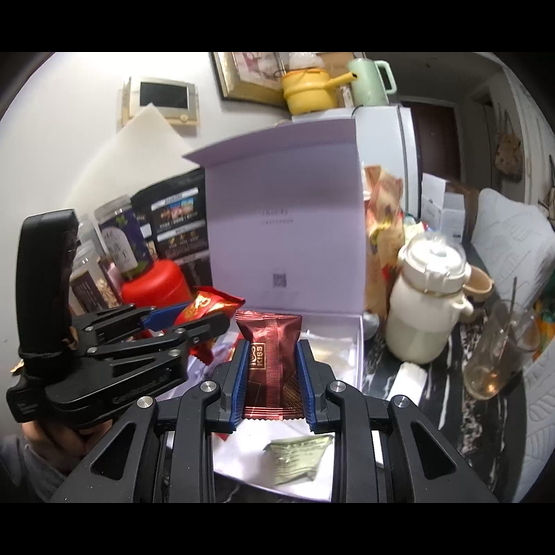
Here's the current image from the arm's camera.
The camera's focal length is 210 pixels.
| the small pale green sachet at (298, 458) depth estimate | 16 cm. |
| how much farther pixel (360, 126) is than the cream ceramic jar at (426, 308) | 42 cm. |
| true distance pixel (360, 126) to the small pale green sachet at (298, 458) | 97 cm. |
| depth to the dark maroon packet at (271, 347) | 12 cm. |
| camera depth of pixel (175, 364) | 10 cm. |
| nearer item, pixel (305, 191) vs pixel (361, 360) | Pixel (361, 360). |
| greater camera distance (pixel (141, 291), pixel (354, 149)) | Pixel (141, 291). |
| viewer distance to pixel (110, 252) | 23 cm. |
